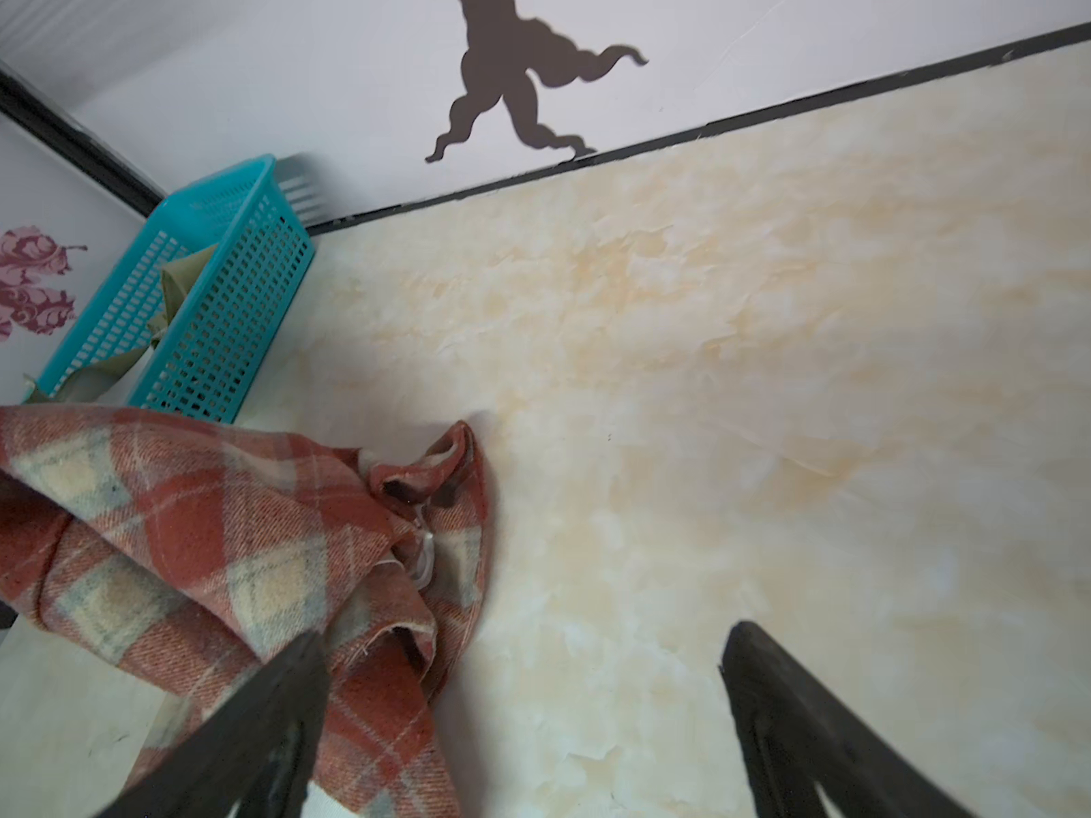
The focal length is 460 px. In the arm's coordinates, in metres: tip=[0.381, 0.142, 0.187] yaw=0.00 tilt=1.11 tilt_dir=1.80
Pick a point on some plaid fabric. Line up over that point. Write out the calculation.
Plaid fabric: pixel (178, 540)
Spot straight below the gripper: (682, 701)
Offset right in the picture ≈ -0.212 m
Offset up in the picture ≈ 0.061 m
Picture right, in the arm's axes = (cos(yaw), sin(yaw)) = (cos(0.00), sin(0.00)) = (1.000, 0.000)
Picture up, in the arm's axes = (-sin(yaw), cos(yaw)) = (0.000, 1.000)
Move = offset right * picture right + offset up * picture up = -0.212 * (1.000, 0.000) + 0.061 * (0.000, 1.000) = (-0.212, 0.061) m
Goal = tip + move = (0.381, 0.142) + (-0.212, 0.061) = (0.169, 0.203) m
Distance to move = sqrt((-0.212)^2 + 0.061^2) = 0.221 m
Lined up before the move (within 0.02 m)? 0.221 >= 0.02, so no
